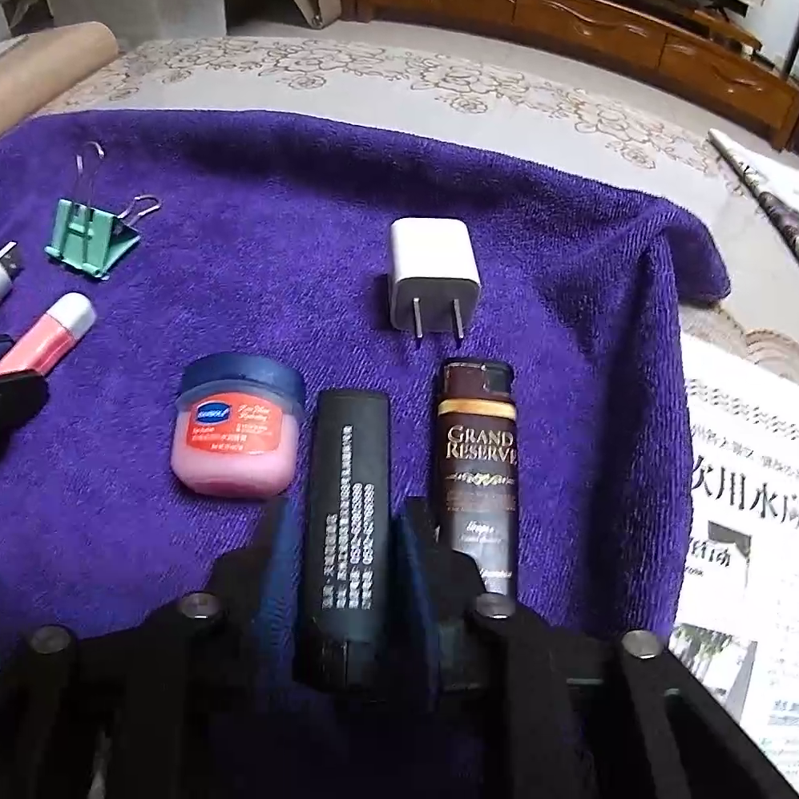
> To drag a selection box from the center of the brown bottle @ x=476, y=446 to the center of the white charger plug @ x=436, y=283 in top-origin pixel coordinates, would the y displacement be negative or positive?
negative
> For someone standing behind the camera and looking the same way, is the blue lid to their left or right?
left
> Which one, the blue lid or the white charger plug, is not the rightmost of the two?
the blue lid
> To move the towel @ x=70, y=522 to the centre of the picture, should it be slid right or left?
right
